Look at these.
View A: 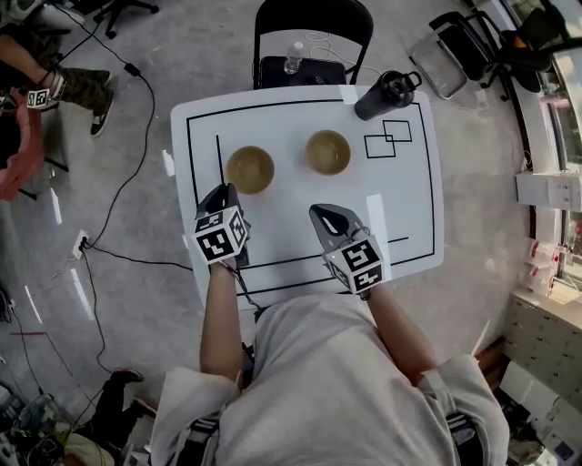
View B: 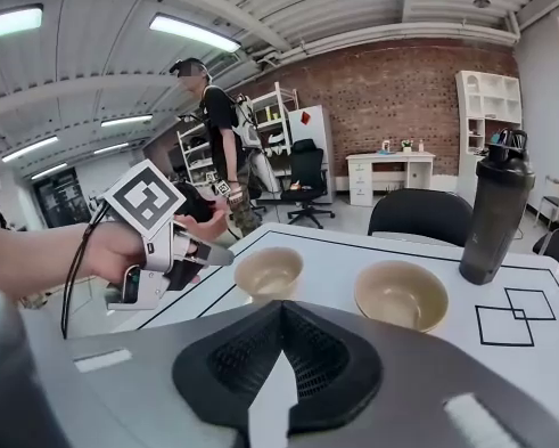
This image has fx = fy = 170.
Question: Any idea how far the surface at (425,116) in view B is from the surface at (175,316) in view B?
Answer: 3.35 m.

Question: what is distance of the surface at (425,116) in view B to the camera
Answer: 1.83 m.

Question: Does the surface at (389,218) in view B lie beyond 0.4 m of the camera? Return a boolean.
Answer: True

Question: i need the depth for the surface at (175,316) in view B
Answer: 0.28 m.

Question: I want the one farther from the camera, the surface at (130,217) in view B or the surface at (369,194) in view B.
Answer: The surface at (369,194) in view B.

